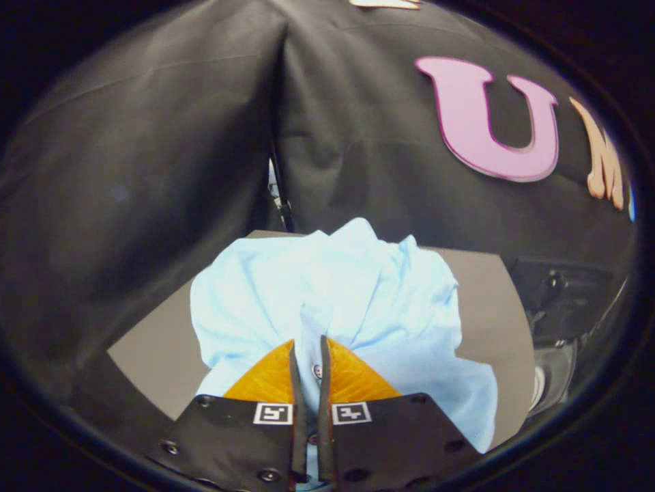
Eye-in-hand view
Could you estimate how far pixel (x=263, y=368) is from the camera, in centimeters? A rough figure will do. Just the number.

10

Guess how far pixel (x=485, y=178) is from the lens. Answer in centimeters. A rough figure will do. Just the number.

34

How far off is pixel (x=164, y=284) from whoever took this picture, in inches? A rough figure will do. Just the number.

11

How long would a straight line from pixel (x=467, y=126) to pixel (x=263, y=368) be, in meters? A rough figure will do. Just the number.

0.49

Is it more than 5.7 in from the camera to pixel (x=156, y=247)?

yes

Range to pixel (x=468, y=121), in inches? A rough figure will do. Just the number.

11

